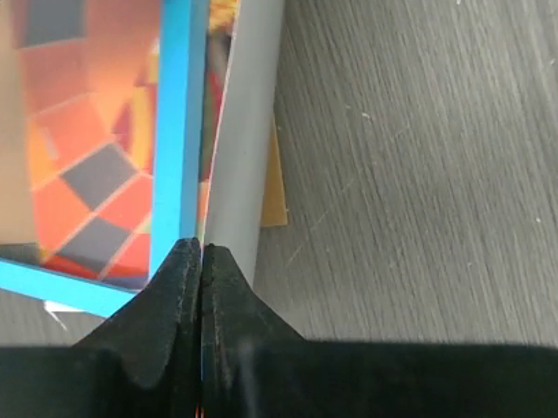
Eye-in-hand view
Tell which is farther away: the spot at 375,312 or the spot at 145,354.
The spot at 375,312, I'd say.
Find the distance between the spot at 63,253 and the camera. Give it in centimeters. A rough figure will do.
Looks like 40 centimeters.
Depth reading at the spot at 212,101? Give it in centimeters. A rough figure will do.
It's about 35 centimeters away.
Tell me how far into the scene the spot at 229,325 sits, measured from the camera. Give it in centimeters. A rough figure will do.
About 9 centimeters.
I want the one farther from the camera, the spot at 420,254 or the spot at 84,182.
It's the spot at 84,182.
